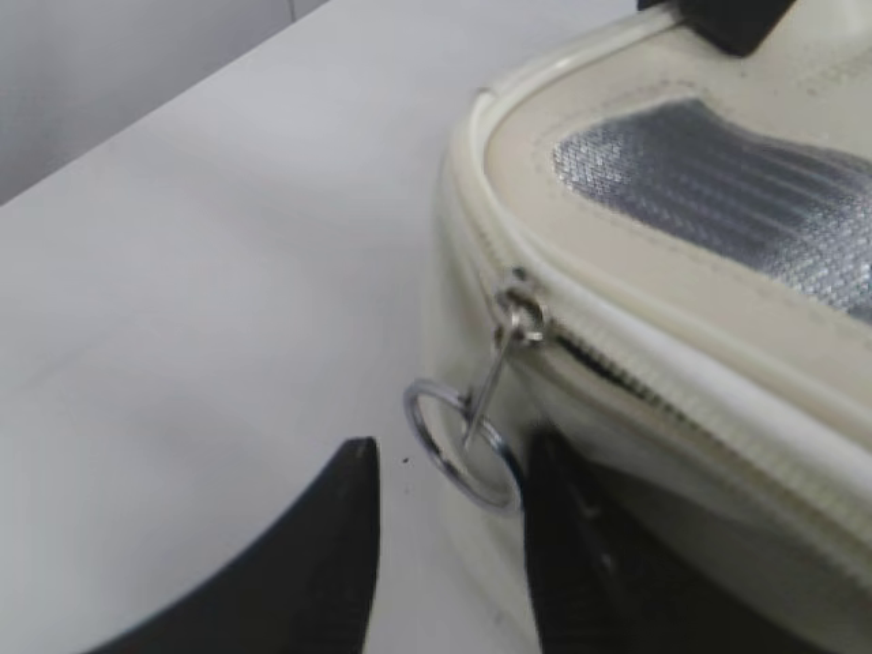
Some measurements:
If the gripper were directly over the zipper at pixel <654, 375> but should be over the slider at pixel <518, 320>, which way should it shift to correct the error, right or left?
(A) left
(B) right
A
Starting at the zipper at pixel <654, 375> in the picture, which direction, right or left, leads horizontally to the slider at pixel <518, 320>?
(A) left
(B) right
A
